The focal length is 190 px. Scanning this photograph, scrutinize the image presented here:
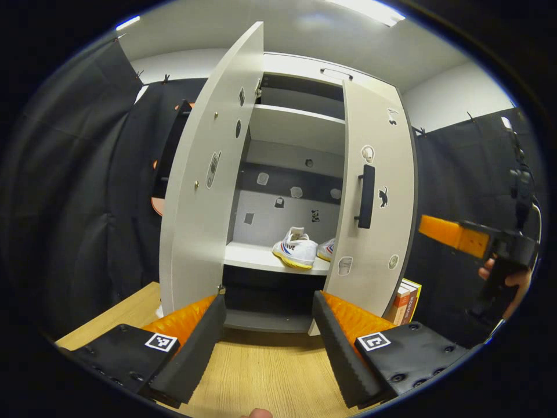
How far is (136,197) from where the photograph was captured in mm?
717

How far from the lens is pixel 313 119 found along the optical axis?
44.5 cm

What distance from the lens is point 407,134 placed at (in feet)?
1.33

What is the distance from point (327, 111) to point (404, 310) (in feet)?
2.69

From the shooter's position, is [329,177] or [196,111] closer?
[196,111]

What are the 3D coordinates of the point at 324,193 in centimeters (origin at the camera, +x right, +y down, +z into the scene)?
(17.3, -6.5, 67.9)

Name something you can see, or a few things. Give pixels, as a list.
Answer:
- white shoe cabinet (298, 64)
- wooden table (257, 378)

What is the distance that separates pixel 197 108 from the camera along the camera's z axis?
143mm

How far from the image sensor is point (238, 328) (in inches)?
14.38

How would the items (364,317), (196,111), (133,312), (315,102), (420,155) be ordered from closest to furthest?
(364,317)
(196,111)
(133,312)
(315,102)
(420,155)

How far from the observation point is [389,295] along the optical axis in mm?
388

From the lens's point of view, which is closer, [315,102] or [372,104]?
[372,104]

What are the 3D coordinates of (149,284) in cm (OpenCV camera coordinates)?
(-55.2, 37.3, 59.7)

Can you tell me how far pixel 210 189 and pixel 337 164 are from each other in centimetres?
57.5

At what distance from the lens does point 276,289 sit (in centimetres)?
63.2

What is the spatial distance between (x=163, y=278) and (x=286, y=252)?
1.001 feet

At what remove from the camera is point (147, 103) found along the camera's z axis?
68.3 centimetres

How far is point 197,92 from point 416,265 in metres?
1.69
